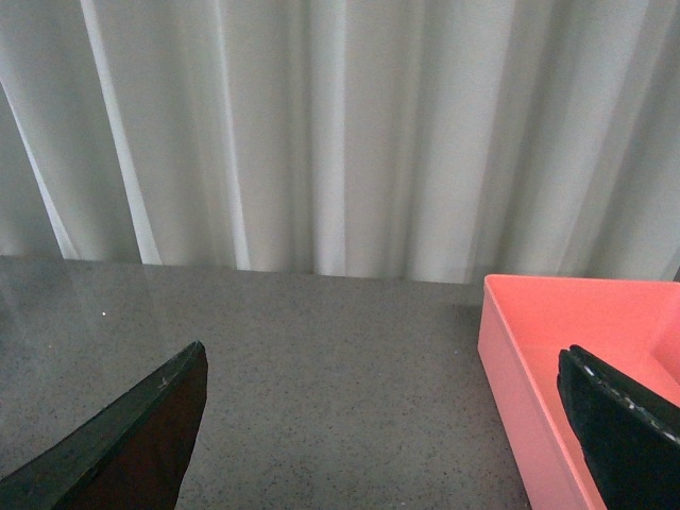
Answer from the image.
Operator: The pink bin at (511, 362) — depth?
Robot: 40.2 cm
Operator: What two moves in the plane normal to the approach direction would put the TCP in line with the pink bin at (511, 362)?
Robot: 15.4 cm right, 21.6 cm down
